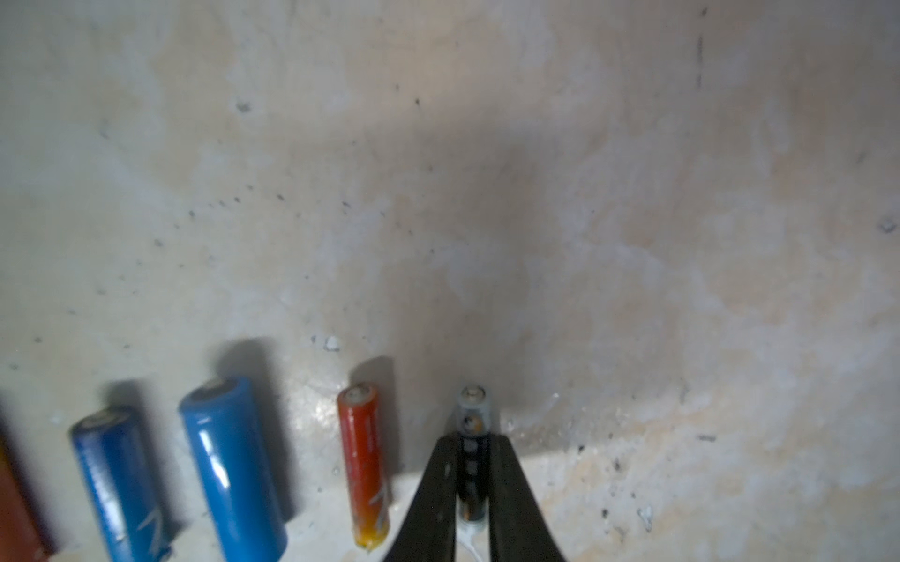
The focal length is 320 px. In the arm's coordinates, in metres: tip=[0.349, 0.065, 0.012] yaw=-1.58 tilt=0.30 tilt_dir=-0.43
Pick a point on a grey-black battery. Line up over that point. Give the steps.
Grey-black battery: pixel (472, 413)
Spot straight below the gripper: (459, 456)
Error right in the image: about 0.003 m
Error up in the image: about 0.016 m
Image right, in the arm's axes = (cos(yaw), sin(yaw)) = (cos(-1.58), sin(-1.58)) = (-0.009, -1.000)
Image up, in the arm's axes = (-sin(yaw), cos(yaw)) = (1.000, -0.009)
Move = error right * image right + error up * image up = 0.003 * (-0.009, -1.000) + 0.016 * (1.000, -0.009) = (0.016, -0.003) m
Target = tip + move = (0.349, 0.065) + (0.016, -0.003) = (0.365, 0.062) m
Distance to move = sqrt(0.016^2 + (-0.003)^2) = 0.016 m
Lined up before the move (within 0.02 m)? 0.016 < 0.02, so yes
